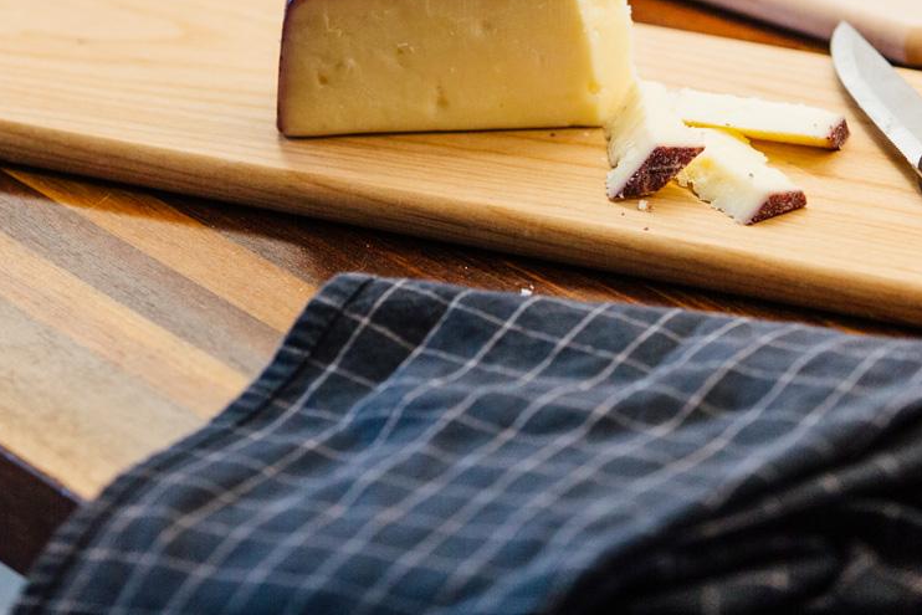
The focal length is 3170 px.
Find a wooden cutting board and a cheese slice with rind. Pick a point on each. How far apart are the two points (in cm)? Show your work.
Wooden cutting board: pixel (528, 193), depth: about 93.2 cm
Cheese slice with rind: pixel (452, 36), depth: about 94.4 cm
Offset across the image: about 5.1 cm
Depth offset = 94.4 - 93.2 = 1.2 cm
Straight-line distance = sqrt(offset across the image^2 + depth offset^2) = sqrt(5.1^2 + 1.2^2) = 5.2 cm
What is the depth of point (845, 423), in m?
0.794
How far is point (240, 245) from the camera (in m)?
0.942
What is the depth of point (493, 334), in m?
0.863
